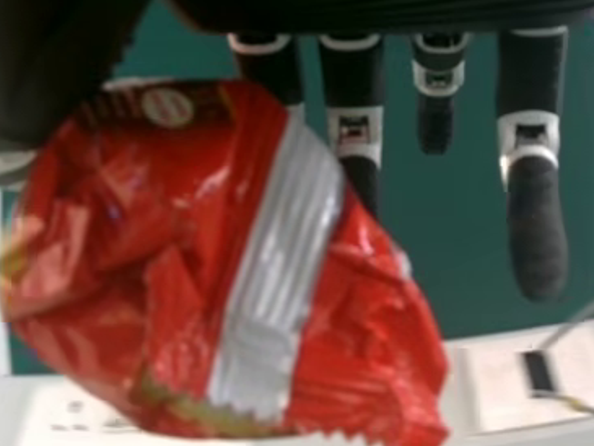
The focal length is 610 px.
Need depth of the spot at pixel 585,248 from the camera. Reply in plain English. In camera coordinates, the spot at pixel 585,248 has a depth of 490mm.
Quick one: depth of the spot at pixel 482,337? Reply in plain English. From where the picture was taken, the spot at pixel 482,337 is about 498mm away.
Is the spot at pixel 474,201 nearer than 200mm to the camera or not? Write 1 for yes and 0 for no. 0
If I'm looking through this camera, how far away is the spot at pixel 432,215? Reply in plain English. The spot at pixel 432,215 appears at a camera distance of 518mm.
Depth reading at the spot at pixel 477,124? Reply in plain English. The estimated depth of the spot at pixel 477,124 from the camera is 512mm.
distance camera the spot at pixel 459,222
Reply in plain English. The camera sees the spot at pixel 459,222 at a depth of 513mm.
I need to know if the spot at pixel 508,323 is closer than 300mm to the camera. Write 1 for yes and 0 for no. 0
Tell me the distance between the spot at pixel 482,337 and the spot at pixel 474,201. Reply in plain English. Going straight from the spot at pixel 482,337 to the spot at pixel 474,201 covers 118mm.
